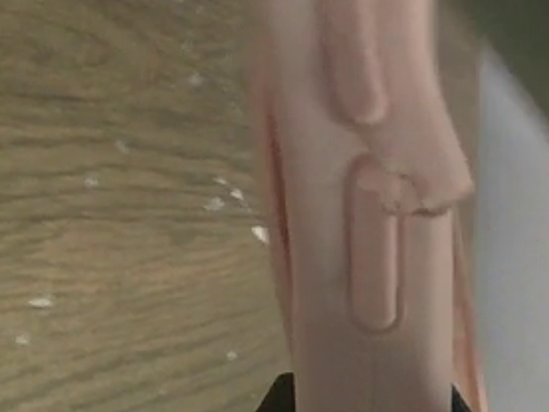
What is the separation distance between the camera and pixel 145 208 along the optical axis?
37.1 centimetres

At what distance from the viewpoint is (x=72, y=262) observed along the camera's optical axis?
0.336m

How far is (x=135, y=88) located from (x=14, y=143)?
7.2cm

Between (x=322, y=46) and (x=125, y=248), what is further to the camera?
(x=125, y=248)

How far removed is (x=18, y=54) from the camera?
304 millimetres

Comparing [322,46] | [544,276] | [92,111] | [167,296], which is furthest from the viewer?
[544,276]

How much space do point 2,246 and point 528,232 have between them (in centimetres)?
64.4

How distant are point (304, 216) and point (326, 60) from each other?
0.011m

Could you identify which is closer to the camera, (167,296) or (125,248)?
(125,248)

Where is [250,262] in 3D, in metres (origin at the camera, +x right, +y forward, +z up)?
(-0.013, 0.451, -0.031)

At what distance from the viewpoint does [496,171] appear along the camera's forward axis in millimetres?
842

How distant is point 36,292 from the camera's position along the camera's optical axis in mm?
321

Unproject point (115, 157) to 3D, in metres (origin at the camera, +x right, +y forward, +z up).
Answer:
(-0.070, 0.354, 0.022)

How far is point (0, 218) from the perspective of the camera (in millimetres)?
304

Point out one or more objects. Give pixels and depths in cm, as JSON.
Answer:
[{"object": "pink case", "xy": [349, 50], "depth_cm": 4.8}]

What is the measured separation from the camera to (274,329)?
47.6cm

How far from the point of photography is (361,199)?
5.1 centimetres
